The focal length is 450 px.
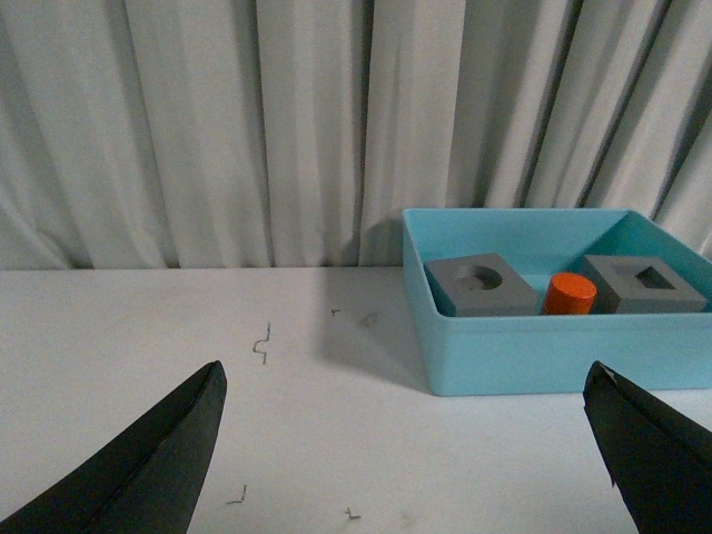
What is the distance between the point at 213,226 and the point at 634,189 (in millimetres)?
570

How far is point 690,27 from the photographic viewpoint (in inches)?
18.73

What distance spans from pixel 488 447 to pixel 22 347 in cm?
50.1

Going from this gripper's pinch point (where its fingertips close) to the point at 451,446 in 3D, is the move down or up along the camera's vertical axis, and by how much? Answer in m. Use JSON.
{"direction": "down", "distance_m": 0.130}

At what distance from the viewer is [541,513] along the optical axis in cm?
33.6

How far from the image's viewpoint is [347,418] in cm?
41.1

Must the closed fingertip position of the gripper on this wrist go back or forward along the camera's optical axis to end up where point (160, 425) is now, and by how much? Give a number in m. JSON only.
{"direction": "back", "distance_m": 0.025}

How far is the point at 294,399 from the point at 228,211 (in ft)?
0.900

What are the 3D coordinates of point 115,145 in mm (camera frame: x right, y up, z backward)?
(-282, 150, -515)

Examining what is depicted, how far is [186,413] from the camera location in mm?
81

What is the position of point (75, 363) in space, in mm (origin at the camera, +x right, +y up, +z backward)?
(-299, -96, -469)

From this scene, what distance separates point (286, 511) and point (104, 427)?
19.1 centimetres

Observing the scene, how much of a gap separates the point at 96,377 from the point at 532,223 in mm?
547

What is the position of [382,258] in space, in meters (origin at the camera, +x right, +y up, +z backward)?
(0.037, 0.021, -0.639)

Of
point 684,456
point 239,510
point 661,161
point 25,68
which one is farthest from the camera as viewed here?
point 661,161

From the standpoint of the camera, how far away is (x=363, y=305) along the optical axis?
56.4cm

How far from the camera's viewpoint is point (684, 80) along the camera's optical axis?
1.697 feet

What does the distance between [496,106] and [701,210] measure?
34.4 centimetres

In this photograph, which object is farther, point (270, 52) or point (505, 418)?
point (270, 52)

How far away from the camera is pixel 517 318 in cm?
37.1

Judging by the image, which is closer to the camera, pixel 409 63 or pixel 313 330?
pixel 409 63

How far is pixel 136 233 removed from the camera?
1.913 ft

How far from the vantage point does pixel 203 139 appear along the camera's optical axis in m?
0.514

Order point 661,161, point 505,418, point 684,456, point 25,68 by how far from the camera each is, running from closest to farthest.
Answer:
point 684,456 → point 505,418 → point 25,68 → point 661,161

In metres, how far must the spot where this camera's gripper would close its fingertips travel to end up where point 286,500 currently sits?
0.293

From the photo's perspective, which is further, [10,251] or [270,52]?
[10,251]

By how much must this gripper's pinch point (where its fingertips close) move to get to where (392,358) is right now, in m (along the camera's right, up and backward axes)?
(0.030, -0.071, -0.379)
